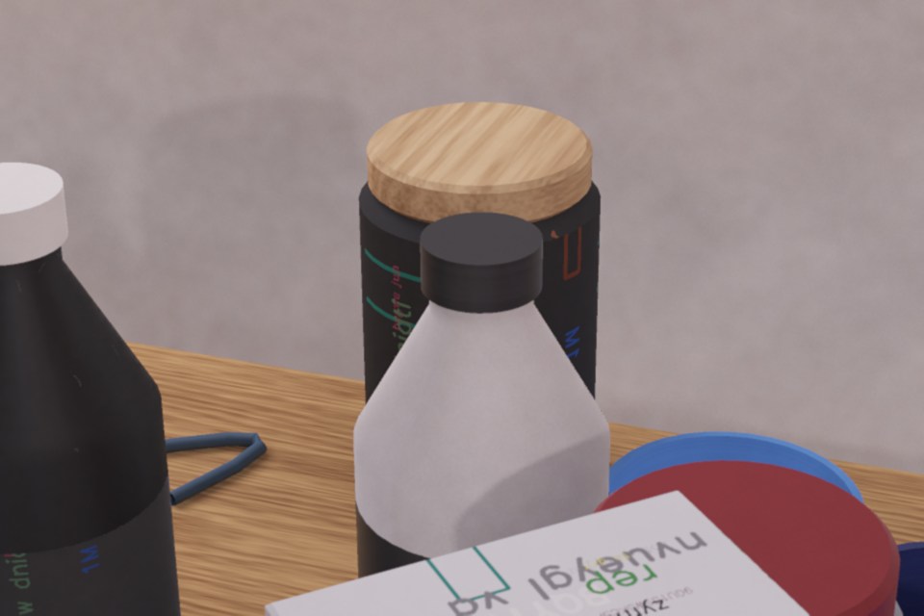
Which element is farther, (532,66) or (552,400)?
(532,66)

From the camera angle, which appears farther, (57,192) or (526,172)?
(526,172)

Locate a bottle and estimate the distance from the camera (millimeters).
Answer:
(475,408), 485 millimeters

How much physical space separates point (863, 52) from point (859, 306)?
0.404 ft

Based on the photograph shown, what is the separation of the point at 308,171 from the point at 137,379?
49.9cm

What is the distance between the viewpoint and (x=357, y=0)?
3.064ft

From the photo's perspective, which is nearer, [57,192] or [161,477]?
[57,192]

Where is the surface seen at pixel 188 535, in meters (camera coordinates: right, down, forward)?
(-0.095, 0.079, 0.697)

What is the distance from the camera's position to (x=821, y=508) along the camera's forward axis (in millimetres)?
433

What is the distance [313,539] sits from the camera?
2.278 ft

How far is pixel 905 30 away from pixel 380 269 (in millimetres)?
311

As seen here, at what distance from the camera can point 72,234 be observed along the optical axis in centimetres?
104.9

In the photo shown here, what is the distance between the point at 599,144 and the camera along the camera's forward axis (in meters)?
0.93

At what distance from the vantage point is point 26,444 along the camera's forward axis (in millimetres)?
470

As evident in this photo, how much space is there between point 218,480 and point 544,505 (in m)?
0.26

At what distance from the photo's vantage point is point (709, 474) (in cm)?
44.6

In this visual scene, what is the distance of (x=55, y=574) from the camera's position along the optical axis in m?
0.48

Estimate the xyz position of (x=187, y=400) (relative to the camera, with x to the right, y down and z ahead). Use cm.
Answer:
(-10.7, 3.6, 77.9)
